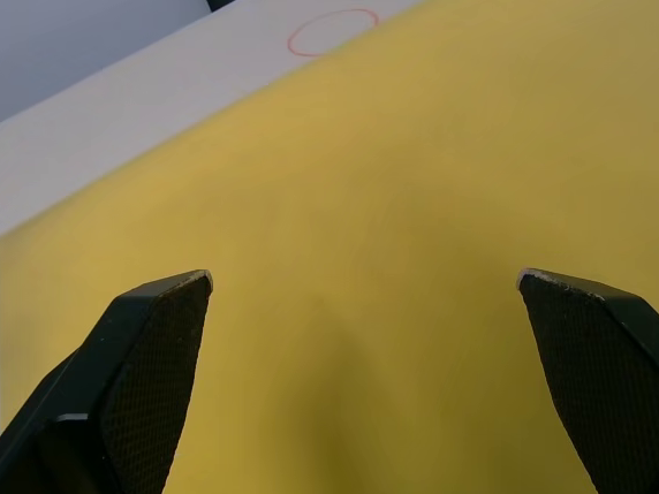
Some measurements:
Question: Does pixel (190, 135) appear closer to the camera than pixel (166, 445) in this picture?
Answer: nope

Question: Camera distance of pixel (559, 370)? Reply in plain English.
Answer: Looks like 3.4 inches.

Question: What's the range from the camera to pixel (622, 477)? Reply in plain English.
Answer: Approximately 2.7 inches.

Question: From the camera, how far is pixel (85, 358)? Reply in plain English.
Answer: I'd estimate 2.4 inches.

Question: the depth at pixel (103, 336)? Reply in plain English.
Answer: Somewhere near 2.5 inches.

